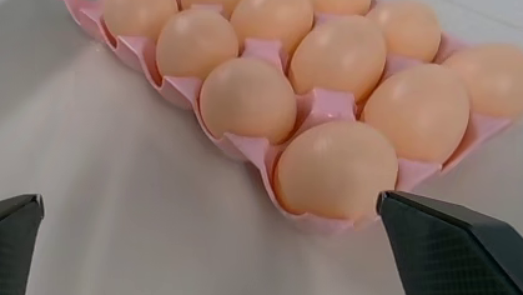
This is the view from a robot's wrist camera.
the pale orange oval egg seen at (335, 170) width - 1.7 inches.
